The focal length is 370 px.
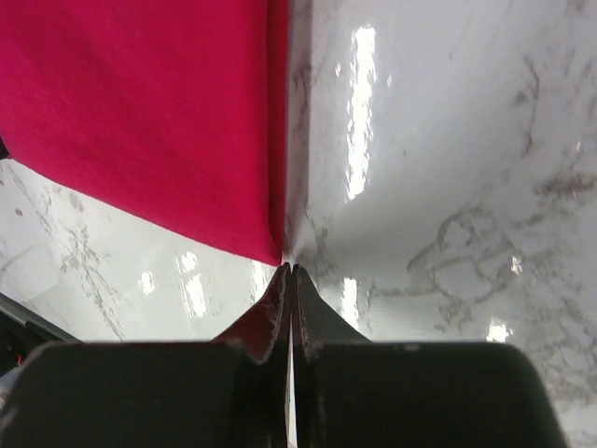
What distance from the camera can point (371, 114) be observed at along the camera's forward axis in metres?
0.11

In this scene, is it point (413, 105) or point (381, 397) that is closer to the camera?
point (381, 397)

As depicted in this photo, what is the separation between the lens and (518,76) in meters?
0.09

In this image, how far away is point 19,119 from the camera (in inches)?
7.66

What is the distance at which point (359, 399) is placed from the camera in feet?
0.10

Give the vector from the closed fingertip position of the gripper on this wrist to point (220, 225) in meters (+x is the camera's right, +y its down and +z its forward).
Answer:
(-0.031, -0.021, 0.008)

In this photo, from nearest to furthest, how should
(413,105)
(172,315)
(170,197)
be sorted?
(413,105), (170,197), (172,315)

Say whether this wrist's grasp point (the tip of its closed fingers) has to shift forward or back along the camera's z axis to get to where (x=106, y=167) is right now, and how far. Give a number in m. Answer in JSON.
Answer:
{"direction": "forward", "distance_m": 0.028}

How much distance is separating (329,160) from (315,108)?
0.02m

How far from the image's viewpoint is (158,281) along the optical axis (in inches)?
8.60

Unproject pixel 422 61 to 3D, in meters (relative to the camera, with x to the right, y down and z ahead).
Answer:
(0.033, -0.043, 0.096)

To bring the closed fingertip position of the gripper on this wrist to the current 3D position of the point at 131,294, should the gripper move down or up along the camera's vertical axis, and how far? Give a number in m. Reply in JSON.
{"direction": "down", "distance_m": 0.026}

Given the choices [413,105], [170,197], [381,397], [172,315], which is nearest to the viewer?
[381,397]

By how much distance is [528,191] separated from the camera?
0.319 feet

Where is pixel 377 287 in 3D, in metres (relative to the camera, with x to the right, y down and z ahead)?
(0.030, 0.024, 0.138)

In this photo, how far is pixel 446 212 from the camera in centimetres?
11.1

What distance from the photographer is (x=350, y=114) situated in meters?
0.11

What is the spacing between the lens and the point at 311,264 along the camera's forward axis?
0.15 m

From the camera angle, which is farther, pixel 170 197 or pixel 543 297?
pixel 170 197

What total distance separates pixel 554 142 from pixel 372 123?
4.7cm

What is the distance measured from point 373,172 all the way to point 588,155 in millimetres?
55

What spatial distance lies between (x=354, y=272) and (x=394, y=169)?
4.5 centimetres

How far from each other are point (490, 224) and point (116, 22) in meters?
0.15

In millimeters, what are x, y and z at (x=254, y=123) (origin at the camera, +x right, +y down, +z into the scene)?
(-14, -34, 122)

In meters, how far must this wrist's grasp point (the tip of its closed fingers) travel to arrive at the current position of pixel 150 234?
0.09

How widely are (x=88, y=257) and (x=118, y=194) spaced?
9.6cm

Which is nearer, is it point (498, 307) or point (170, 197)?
point (498, 307)
